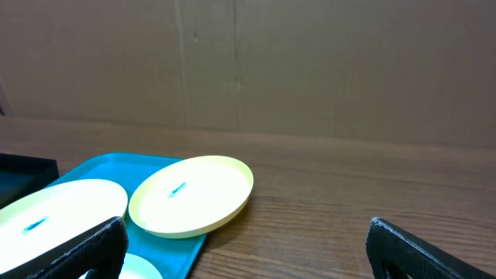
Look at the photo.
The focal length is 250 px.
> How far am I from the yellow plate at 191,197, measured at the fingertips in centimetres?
31.9 cm.
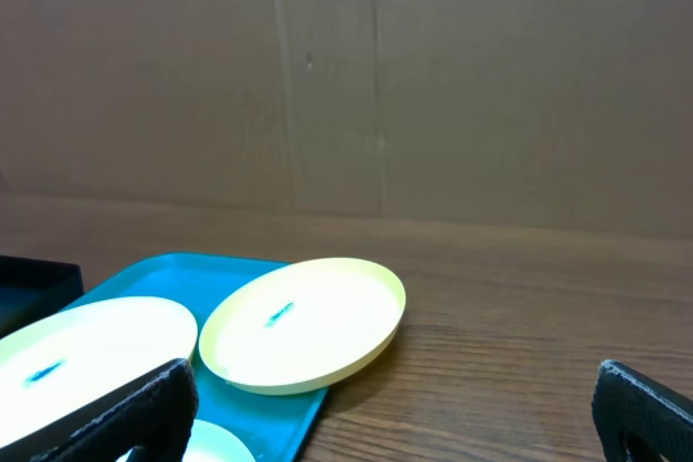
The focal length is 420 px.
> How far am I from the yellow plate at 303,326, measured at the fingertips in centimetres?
32.0 cm.
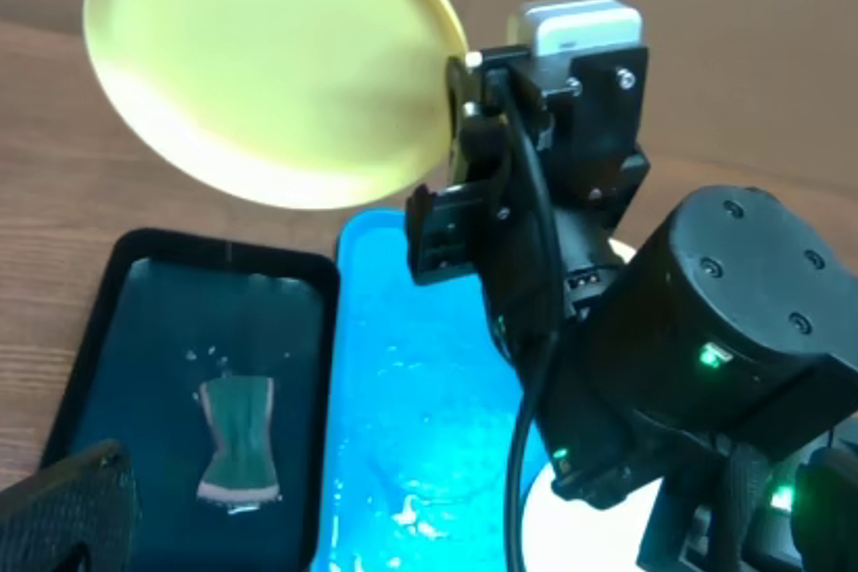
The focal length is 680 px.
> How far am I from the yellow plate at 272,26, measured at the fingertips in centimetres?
27.9 cm.
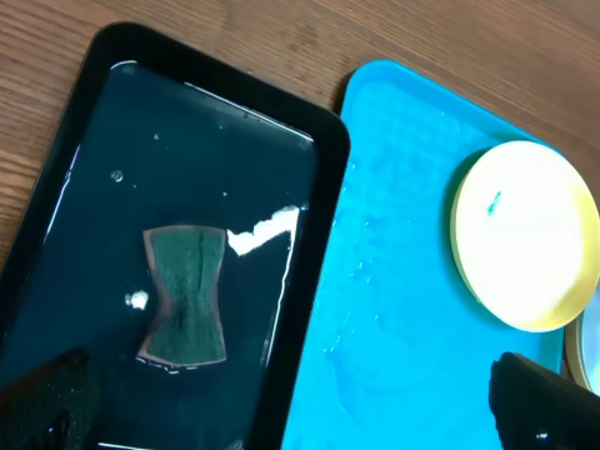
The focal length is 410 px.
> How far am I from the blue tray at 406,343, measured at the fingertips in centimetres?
28.3 cm.
